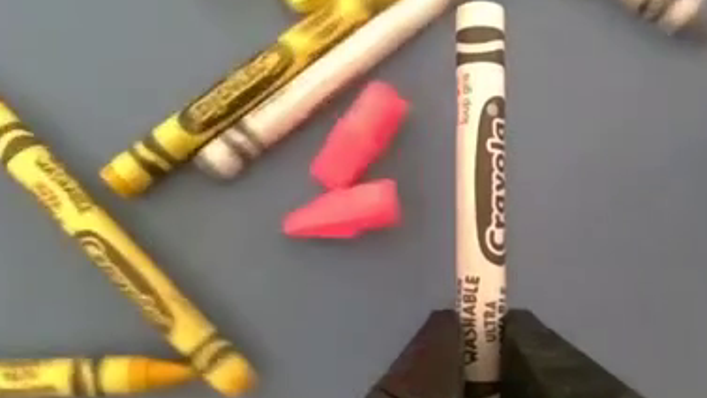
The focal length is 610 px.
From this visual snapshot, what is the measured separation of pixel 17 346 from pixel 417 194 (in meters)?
0.096

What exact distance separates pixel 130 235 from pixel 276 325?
3.8cm

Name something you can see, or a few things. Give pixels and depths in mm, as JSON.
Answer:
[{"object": "white crayon", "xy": [477, 153], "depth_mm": 98}]

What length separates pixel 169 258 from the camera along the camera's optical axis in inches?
5.69

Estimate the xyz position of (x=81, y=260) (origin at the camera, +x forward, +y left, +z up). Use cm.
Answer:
(14.4, 6.0, -1.4)

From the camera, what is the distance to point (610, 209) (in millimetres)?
149

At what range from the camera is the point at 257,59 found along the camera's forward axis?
14.1cm

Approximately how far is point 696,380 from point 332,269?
99 mm

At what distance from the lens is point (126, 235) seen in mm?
144

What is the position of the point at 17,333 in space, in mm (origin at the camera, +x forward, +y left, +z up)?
(143, 74, -30)

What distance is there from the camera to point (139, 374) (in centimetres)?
13.7

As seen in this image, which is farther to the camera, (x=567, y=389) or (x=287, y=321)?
(x=287, y=321)

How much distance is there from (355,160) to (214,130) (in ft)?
0.103

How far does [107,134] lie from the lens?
0.145 m

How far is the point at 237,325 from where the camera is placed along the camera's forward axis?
0.474 feet

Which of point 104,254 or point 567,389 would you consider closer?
point 567,389

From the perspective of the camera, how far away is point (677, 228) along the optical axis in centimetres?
14.9
